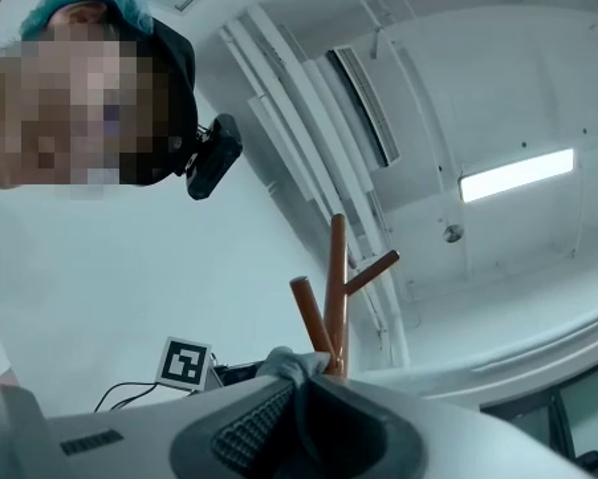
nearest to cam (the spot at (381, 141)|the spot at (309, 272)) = the spot at (381, 141)
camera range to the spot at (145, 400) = 1.1 ft
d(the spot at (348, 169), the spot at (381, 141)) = 0.9 ft
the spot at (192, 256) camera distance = 2.2 ft
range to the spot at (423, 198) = 5.7 ft
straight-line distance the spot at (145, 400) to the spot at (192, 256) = 1.6 ft
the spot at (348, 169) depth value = 4.2 ft
